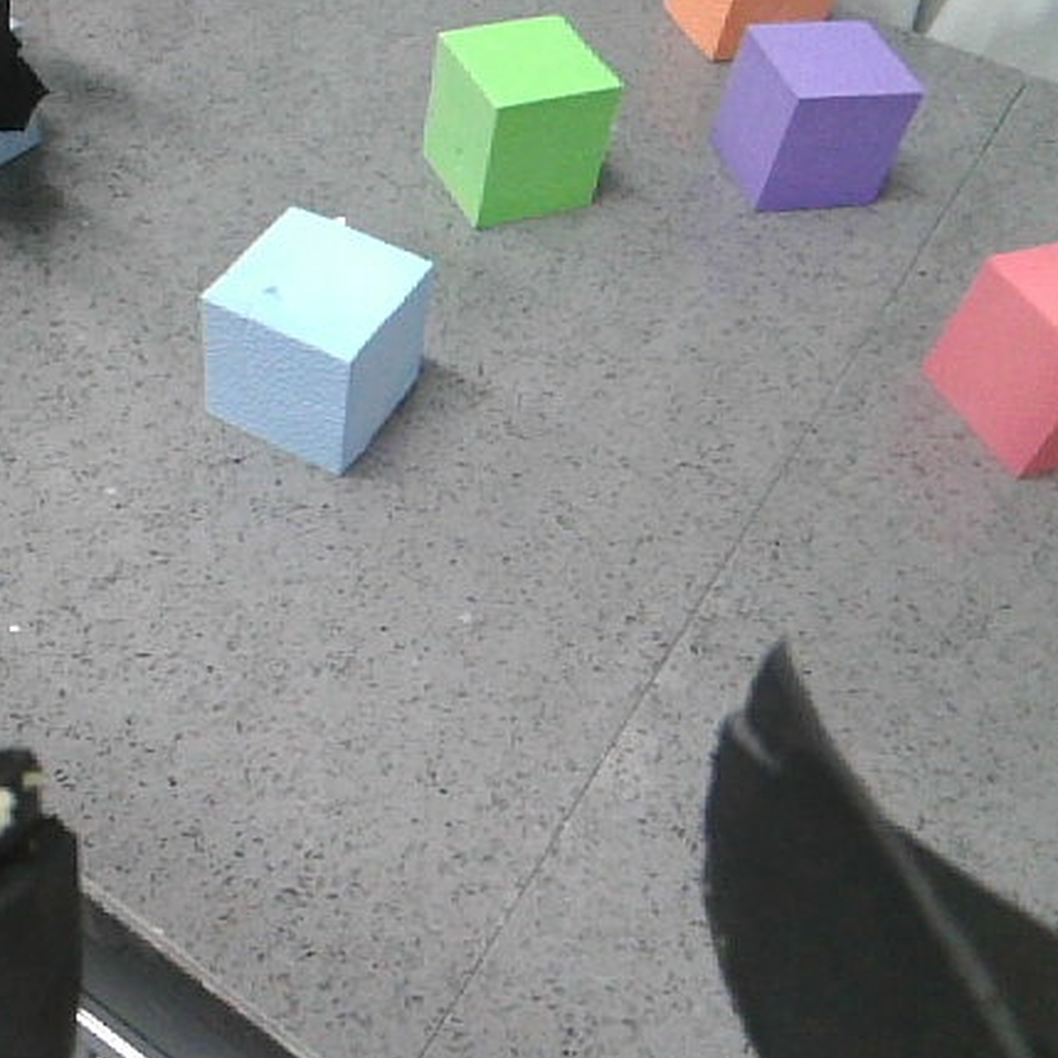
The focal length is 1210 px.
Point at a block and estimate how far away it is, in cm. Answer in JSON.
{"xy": [311, 319], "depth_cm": 40.9}
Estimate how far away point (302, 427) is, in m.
0.44
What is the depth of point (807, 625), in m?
0.42
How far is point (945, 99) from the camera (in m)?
0.64
